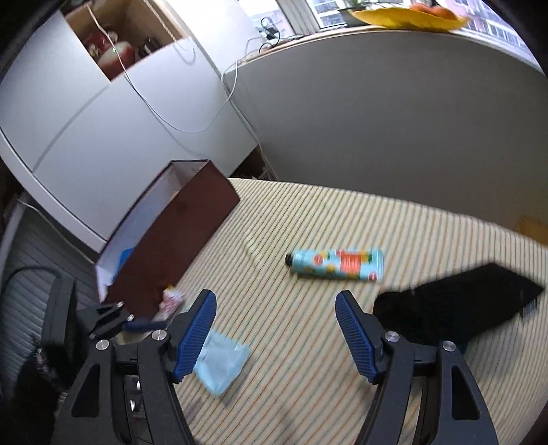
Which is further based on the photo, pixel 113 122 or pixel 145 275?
pixel 113 122

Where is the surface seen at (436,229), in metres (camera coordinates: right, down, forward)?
(0.179, -0.009, 0.184)

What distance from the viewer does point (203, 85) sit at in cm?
51.3

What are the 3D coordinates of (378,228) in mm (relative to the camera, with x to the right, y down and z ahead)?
(120, -10, 221)

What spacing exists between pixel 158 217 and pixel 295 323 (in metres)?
0.231

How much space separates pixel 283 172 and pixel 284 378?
753mm

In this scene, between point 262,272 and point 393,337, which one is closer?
point 393,337

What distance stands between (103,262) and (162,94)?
0.475 metres

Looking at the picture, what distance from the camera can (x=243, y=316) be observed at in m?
0.236

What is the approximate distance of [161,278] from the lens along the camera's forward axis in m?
0.299

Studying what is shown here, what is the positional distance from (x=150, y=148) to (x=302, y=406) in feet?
2.089

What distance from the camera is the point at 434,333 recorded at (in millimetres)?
91

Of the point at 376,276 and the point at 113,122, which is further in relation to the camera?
the point at 113,122

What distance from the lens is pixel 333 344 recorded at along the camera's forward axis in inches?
6.92

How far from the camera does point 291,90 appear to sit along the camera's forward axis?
0.477m

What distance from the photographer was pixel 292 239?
26.9 centimetres

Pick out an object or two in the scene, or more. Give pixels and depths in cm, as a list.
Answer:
- tube [337,264]: 20.8 cm
- grey wall panel [376,120]: 41.5 cm
- open brown box [171,233]: 29.3 cm
- pouch [222,363]: 19.4 cm

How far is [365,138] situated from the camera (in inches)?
18.96
